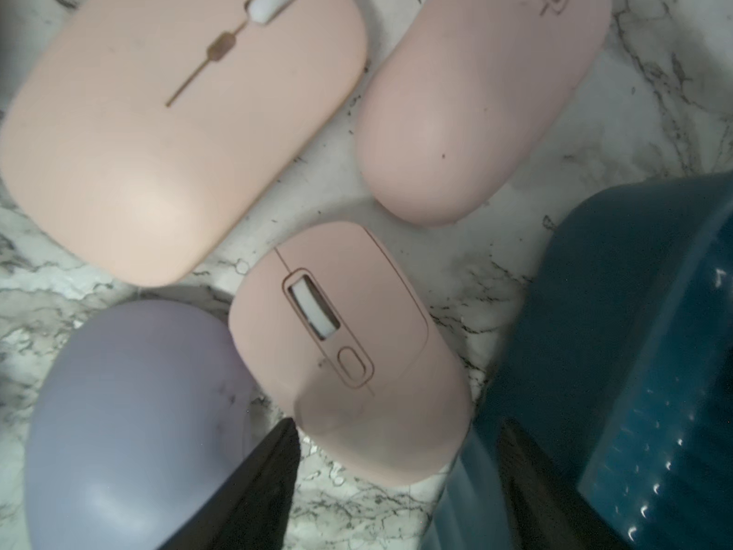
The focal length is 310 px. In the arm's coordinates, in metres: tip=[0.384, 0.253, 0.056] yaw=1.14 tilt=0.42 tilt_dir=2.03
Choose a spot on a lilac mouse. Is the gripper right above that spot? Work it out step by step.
Lilac mouse: pixel (127, 427)
Spot straight below the gripper: (378, 379)
Error right in the picture ≈ -0.079 m
Error up in the picture ≈ 0.007 m (measured in the arm's xy plane; from this camera angle, the point appears below the landing spot)
Picture right, in the arm's axes = (cos(yaw), sin(yaw)) = (cos(1.14), sin(1.14)) = (0.418, 0.909)
Picture up, in the arm's axes = (-sin(yaw), cos(yaw)) = (-0.909, 0.418)
Move = error right × picture right + error up × picture up = -0.079 × (0.418, 0.909) + 0.007 × (-0.909, 0.418) = (-0.039, -0.069) m
New position = tip + move = (0.384, 0.253) + (-0.039, -0.069) = (0.345, 0.184) m
Distance to move = √((-0.039)² + (-0.069)²) = 0.079 m
Lined up (within 0.02 m)? 0.079 ≥ 0.02, so no
